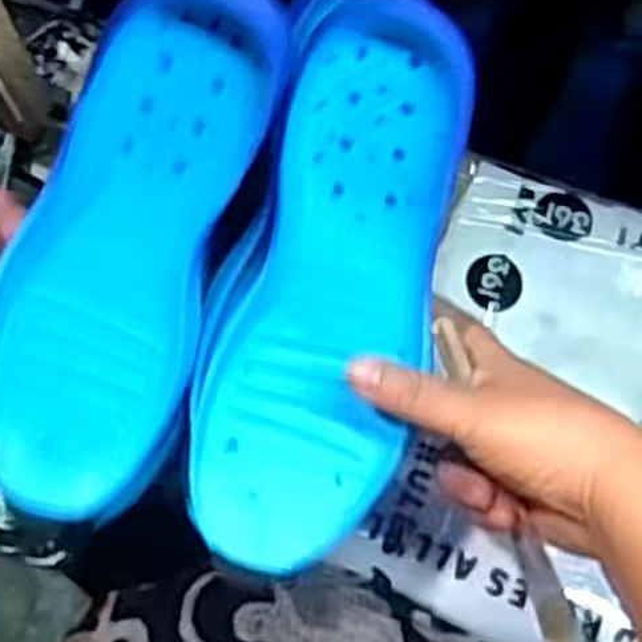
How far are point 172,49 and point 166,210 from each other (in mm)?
69

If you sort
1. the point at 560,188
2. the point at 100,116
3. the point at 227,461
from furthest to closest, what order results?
the point at 560,188, the point at 227,461, the point at 100,116

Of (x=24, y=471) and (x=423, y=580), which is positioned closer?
(x=24, y=471)

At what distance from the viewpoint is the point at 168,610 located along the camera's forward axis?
21.27 inches

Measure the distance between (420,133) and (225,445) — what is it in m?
0.161

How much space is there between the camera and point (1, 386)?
1.520 feet

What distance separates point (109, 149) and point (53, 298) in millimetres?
73

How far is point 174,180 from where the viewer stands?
43.8cm

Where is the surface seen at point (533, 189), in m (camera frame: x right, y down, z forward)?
(0.125, -0.078, 0.599)

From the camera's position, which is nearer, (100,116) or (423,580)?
(100,116)

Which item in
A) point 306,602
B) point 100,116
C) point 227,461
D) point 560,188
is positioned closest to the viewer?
point 100,116

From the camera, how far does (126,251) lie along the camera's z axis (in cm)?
45.2

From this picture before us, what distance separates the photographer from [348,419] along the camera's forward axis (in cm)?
46.0

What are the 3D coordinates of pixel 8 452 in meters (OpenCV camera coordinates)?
(-0.137, 0.056, 0.467)

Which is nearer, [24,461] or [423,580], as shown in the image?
[24,461]

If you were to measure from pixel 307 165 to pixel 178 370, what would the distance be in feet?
0.360

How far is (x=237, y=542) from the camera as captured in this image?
17.93 inches

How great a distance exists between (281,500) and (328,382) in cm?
5.4

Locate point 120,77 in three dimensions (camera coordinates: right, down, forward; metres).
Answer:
(-0.083, -0.100, 0.416)

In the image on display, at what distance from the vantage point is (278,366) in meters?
0.461

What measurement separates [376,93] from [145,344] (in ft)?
0.497

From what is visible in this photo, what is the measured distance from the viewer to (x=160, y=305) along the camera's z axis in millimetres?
460

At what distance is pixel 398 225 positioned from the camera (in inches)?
17.41
